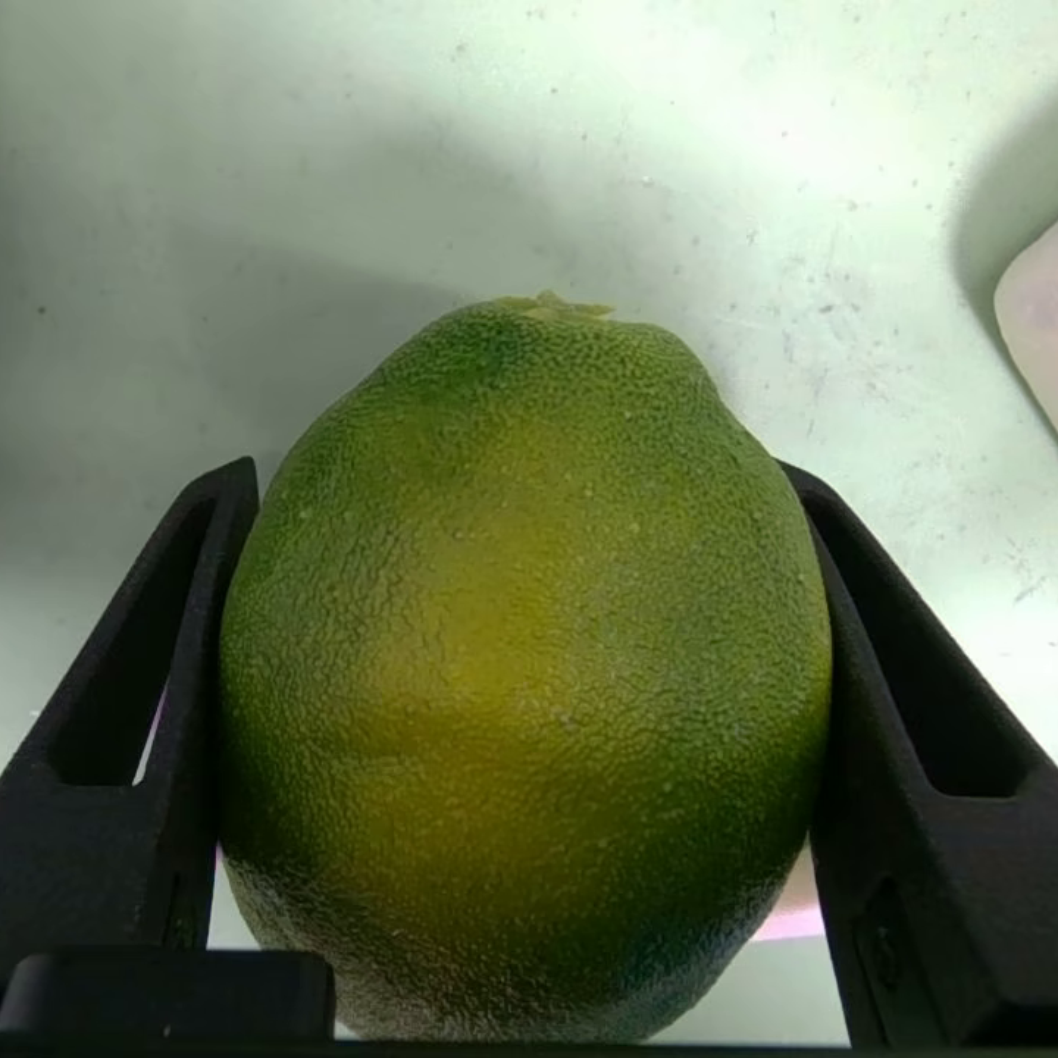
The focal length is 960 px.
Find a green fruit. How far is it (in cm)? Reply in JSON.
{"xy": [526, 619], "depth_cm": 8.0}
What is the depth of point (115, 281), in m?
0.123
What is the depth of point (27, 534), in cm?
13.3
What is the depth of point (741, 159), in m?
0.121
